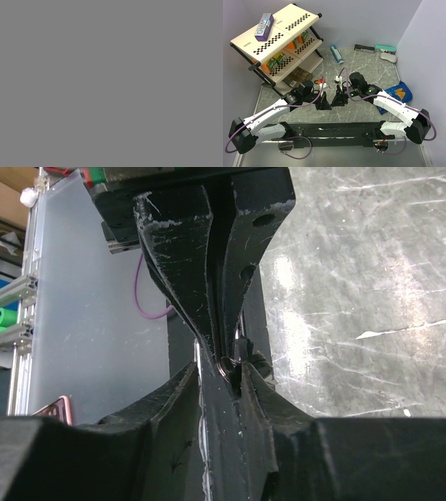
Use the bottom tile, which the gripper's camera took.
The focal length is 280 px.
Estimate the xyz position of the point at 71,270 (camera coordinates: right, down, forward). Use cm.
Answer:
(-32.7, -13.7, 61.5)

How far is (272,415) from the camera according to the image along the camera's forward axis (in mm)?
80

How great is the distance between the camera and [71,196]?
679 millimetres

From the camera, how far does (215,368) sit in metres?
0.17

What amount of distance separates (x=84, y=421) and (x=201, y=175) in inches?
20.46

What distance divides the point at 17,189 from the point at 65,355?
2026 millimetres

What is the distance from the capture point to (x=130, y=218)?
0.10m

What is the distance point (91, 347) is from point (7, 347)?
12.13 inches

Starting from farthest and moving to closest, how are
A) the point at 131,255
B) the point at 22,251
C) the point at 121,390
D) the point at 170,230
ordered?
1. the point at 22,251
2. the point at 131,255
3. the point at 121,390
4. the point at 170,230

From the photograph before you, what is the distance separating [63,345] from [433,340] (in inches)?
24.03

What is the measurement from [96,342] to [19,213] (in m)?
1.95

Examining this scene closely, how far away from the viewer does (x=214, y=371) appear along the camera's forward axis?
0.17m

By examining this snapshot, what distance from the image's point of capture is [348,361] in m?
0.31

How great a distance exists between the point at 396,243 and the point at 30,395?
2.317 ft

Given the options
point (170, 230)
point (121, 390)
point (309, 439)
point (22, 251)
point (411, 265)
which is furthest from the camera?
point (22, 251)

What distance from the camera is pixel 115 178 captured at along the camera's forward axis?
0.248ft

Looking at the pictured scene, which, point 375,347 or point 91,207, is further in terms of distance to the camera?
point 91,207

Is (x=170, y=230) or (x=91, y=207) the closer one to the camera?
(x=170, y=230)

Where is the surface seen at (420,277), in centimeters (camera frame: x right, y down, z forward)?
(21.0, -6.1, 29.4)

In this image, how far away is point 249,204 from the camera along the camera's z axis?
0.09 meters

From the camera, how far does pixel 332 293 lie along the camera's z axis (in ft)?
1.10

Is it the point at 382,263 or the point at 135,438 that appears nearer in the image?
the point at 135,438

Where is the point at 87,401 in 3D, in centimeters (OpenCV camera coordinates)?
(-24.1, 12.0, 50.6)
